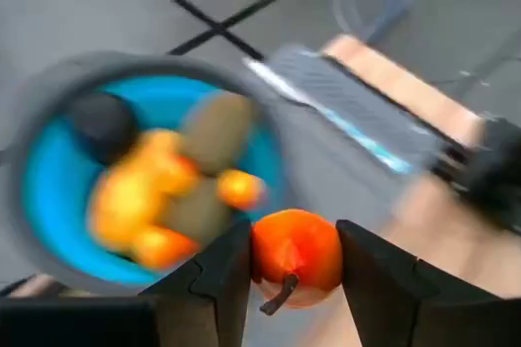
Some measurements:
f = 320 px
1. What depth would a depth sensor at the camera report for the small orange fruit at (240, 186)? I need it in inches. No need to be exact. Reply in plain English.
The depth is 10 inches.
2. Between the dark round fruit at (102, 120) and the small orange fruit at (240, 186), how far is it? I need it in inches. No need to be exact. Reply in plain English.
Just about 4 inches.
